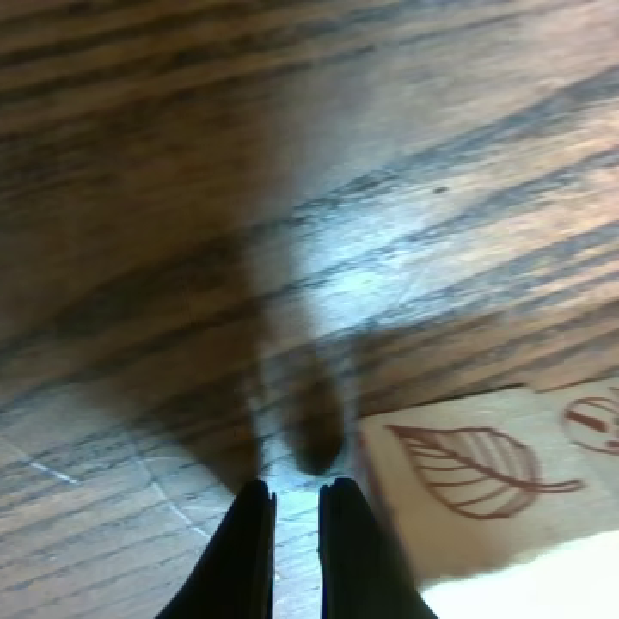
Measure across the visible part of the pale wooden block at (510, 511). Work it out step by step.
True size ≈ 3.0 cm
Edge pixels: (398, 534), (609, 492)
Apparent size = √((609 − 398)² + (534 − 492)²) = 215 px
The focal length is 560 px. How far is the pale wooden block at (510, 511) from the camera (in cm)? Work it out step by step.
Depth = focal length × true size ÷ apparent size = 560 × 3.0 ÷ 215 = 7.8 cm
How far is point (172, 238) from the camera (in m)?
0.068
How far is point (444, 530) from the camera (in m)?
0.073
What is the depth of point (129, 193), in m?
0.063
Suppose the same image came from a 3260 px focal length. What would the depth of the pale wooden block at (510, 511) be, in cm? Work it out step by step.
Depth = focal length × true size ÷ apparent size = 3260 × 3.0 ÷ 215 = 45.5 cm
